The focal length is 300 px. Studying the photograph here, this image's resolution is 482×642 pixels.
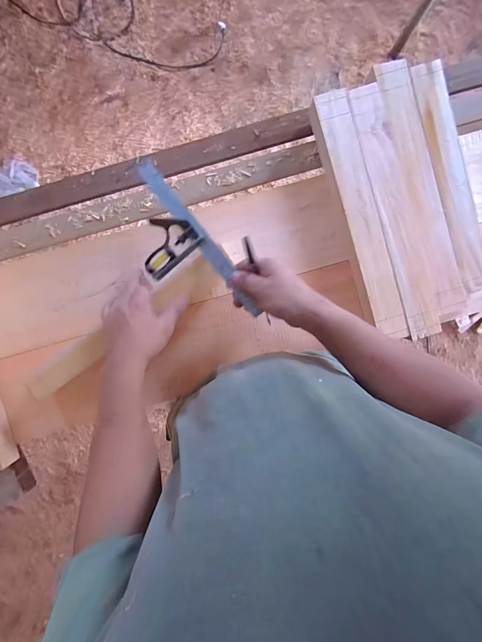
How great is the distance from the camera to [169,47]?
1253 millimetres

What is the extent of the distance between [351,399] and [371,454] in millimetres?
88

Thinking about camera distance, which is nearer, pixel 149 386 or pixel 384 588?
pixel 384 588

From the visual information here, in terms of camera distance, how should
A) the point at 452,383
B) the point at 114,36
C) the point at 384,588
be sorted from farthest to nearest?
the point at 114,36
the point at 452,383
the point at 384,588

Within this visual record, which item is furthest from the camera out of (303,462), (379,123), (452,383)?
(379,123)

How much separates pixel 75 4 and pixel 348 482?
187.6 cm

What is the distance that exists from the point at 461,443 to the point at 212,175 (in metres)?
0.500

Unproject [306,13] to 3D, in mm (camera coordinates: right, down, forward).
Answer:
(271, -1266, 1236)

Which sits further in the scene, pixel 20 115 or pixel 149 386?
pixel 20 115

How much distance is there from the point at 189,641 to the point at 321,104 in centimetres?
60.3

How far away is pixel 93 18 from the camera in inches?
48.41

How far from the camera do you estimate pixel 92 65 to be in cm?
125.9

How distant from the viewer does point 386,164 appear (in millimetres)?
467

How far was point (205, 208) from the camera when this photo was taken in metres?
0.510

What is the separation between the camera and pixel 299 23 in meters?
1.240

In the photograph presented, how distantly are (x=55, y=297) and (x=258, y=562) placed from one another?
0.507 meters

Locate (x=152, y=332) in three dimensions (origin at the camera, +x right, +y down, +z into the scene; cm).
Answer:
(-12.0, 1.5, 40.5)

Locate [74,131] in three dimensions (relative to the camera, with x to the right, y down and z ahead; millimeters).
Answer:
(-709, -806, 1285)

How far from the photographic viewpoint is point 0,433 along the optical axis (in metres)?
0.497

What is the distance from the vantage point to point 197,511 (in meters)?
0.230

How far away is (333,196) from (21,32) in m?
1.620

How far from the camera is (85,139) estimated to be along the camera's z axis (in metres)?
1.289

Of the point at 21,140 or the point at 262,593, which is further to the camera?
the point at 21,140
